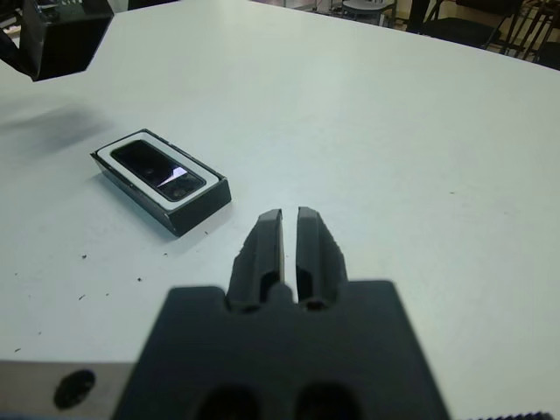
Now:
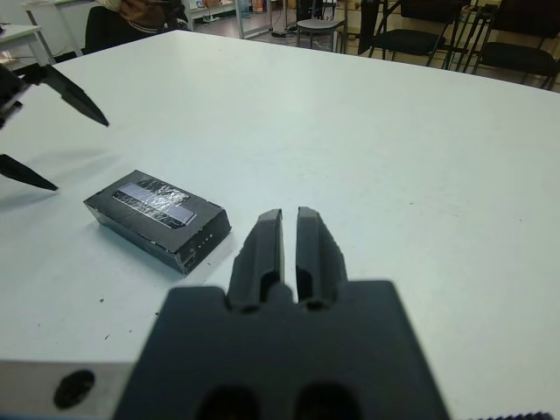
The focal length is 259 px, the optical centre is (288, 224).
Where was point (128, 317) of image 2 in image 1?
[111, 278]
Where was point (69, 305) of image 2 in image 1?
[54, 258]
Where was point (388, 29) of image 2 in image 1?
[440, 16]
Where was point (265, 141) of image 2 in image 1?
[289, 111]
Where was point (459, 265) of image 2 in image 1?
[497, 272]
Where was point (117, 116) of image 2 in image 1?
[140, 74]
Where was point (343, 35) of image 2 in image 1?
[390, 19]
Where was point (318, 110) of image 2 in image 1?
[352, 85]
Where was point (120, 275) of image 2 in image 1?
[111, 233]
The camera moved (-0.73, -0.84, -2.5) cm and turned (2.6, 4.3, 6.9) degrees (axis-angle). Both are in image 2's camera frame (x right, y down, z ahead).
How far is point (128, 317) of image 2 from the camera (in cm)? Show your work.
In image 1: (111, 278)
Lens distortion: small
With the camera's turn undone = (111, 278) rotated by (-2.6, -4.3, -6.9) degrees = (88, 317)
Parallax in x = 88 − 128 = -40 px
Pixels from centre = 88 − 288 = -200 px
Depth = (focal length × move right − pixels from centre × move ahead) / parallax = (259 × (-0.73) − (-200) × (-2.5)) / (-40) = (-189.07 − 500) / (-40) = -689.07 / (-40) = 17.2 cm
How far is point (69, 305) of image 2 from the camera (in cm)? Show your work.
In image 1: (54, 258)
Lens distortion: small
With the camera's turn undone = (54, 258) rotated by (-2.6, -4.3, -6.9) degrees = (21, 305)
Parallax in x = 21 − 69 = -48 px
Pixels from centre = 21 − 288 = -267 px
Depth = (focal length × move right − pixels from centre × move ahead) / parallax = (259 × (-0.73) − (-267) × (-2.5)) / (-48) = (-189.07 − 667.5) / (-48) = -856.57 / (-48) = 17.8 cm
